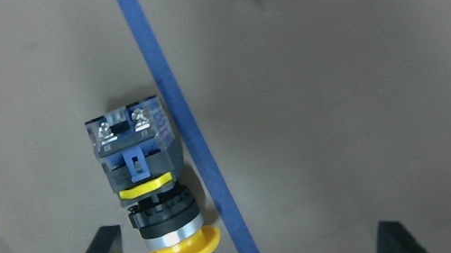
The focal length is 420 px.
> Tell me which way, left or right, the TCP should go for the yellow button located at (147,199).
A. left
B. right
A. left
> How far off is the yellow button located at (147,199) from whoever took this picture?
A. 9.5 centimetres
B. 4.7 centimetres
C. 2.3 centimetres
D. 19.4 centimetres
D. 19.4 centimetres
